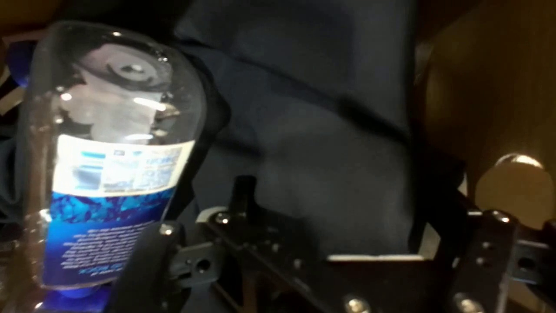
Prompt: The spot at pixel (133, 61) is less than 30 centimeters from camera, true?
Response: yes

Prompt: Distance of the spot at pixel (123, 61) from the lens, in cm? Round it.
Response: 14 centimeters

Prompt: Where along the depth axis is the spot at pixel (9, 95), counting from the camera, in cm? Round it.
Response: 25 centimeters

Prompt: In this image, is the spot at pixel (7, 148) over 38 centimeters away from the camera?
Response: no

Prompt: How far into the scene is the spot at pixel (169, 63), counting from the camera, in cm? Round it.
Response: 15 centimeters

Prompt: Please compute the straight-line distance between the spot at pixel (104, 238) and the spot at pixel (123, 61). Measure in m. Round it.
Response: 0.09 meters

